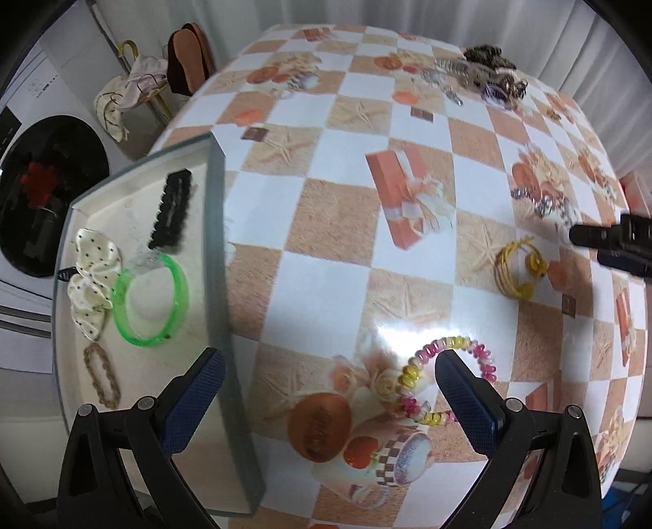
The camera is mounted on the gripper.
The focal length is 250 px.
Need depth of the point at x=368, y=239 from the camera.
The camera is 181 millimetres from the point at x=368, y=239.
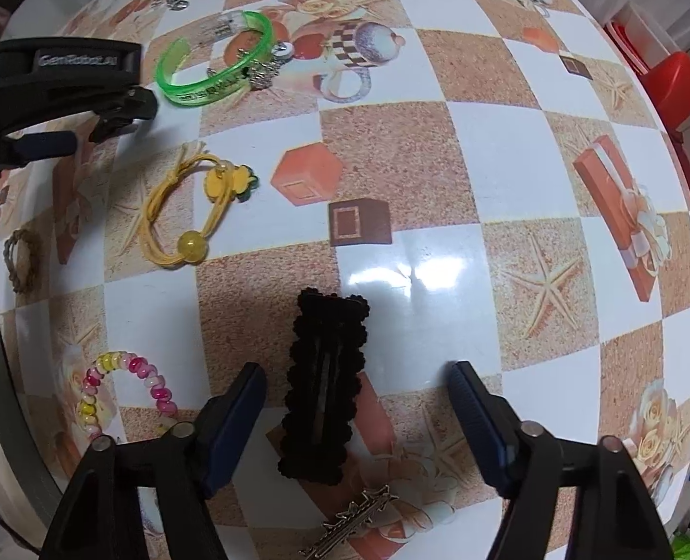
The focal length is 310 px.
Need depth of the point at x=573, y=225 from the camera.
The camera is 124 millimetres from the point at x=573, y=225.
